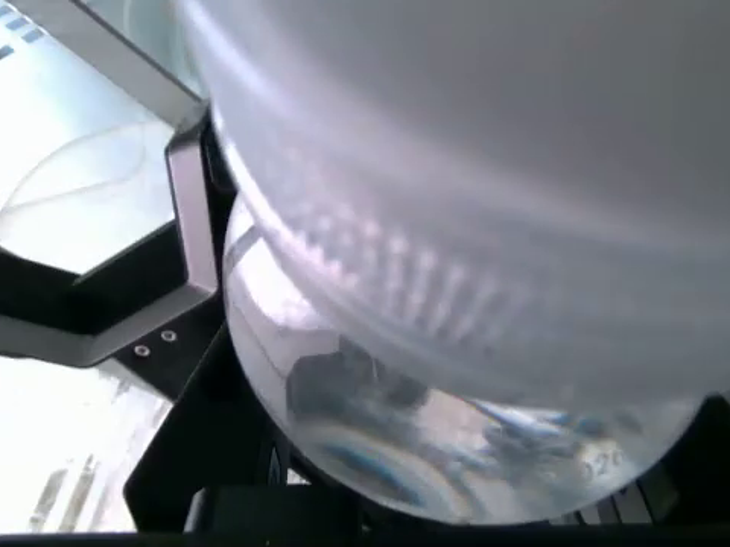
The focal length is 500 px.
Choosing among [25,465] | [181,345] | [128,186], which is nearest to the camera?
[181,345]

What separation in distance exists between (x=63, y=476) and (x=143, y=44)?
0.68 metres

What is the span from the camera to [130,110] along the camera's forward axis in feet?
2.79

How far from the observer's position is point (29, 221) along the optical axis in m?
0.72

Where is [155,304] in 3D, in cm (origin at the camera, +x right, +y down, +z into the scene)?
(-8.2, 1.2, 19.6)

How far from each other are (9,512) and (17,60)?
2.180 feet

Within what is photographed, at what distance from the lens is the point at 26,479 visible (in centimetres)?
63.4

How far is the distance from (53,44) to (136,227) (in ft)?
1.14

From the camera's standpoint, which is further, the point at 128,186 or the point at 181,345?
the point at 128,186

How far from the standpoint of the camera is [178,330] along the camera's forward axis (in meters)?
0.20

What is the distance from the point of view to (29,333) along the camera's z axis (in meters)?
0.19

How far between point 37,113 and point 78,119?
0.181 feet

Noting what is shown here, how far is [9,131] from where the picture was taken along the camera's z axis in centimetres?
74.6

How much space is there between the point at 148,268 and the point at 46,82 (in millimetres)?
794

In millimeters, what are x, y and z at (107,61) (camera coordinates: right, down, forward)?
(-430, -355, 833)

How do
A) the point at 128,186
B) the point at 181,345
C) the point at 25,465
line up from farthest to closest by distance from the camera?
the point at 128,186 > the point at 25,465 > the point at 181,345

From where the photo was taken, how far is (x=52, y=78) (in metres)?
0.80

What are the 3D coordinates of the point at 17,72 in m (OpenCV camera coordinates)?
(-0.543, -0.316, 0.782)

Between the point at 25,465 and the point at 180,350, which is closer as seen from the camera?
the point at 180,350

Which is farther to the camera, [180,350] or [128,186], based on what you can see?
[128,186]

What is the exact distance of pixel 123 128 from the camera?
0.83 m

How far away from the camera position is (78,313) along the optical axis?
0.668 ft

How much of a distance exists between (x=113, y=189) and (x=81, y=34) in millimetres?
263
